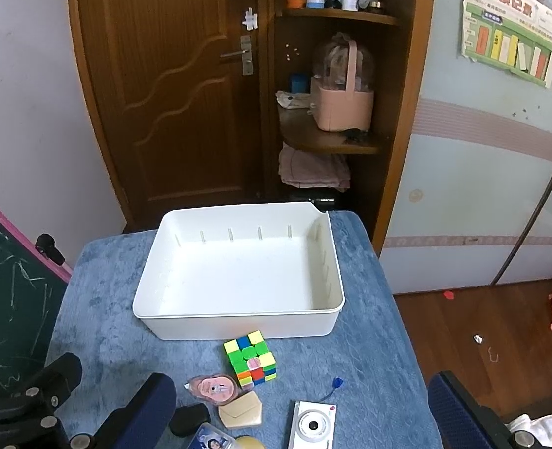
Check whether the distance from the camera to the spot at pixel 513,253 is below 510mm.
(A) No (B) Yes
A
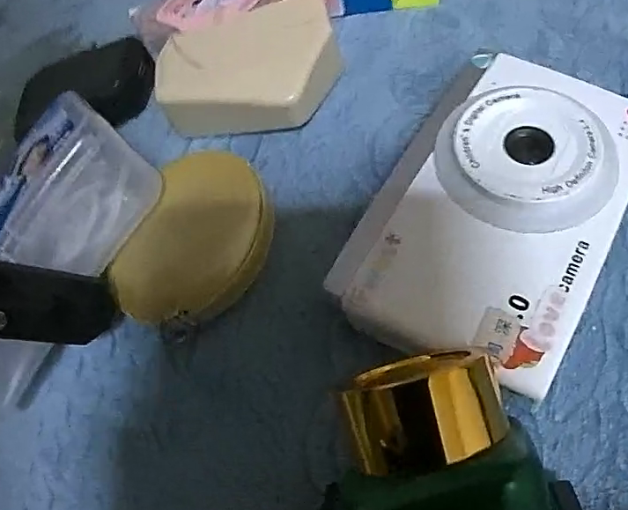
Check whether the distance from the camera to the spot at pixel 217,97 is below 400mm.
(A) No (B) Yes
B
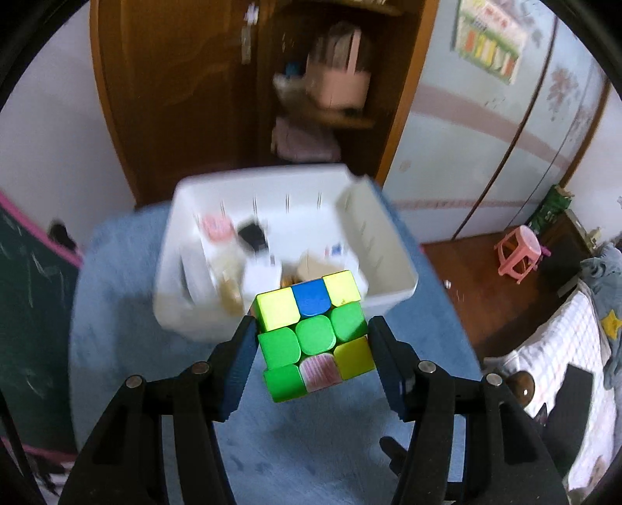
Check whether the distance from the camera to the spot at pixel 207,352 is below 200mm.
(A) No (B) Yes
A
